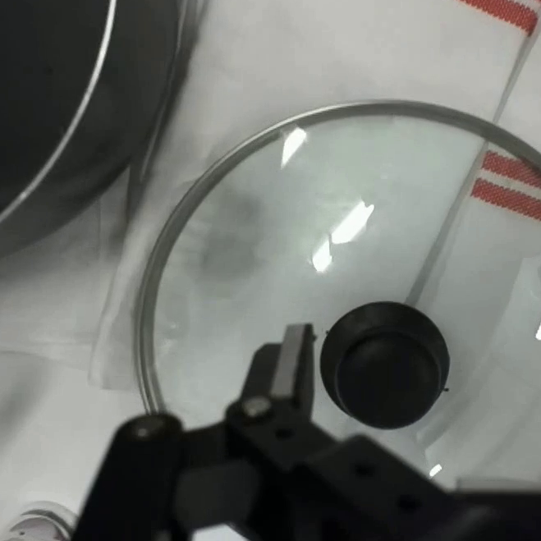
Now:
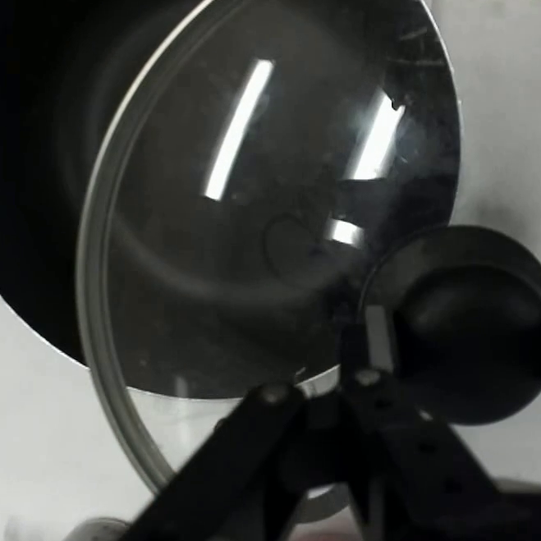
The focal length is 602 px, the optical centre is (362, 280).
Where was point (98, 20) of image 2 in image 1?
out of view
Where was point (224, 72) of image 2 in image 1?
out of view
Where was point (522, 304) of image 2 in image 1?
moved
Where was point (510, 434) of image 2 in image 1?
hidden
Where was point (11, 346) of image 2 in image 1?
out of view
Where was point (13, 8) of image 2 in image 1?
out of view
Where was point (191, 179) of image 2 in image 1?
out of view
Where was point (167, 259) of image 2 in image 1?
out of view
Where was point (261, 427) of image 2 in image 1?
on the gripper
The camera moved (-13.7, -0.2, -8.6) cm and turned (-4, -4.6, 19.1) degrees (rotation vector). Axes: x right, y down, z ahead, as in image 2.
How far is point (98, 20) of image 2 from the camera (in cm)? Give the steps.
Match in image 1: out of view, so can't triangulate
Estimated depth ~ 33.7 cm
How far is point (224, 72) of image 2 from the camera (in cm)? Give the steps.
Match in image 1: out of view, so can't triangulate
Estimated depth ~ 20.1 cm
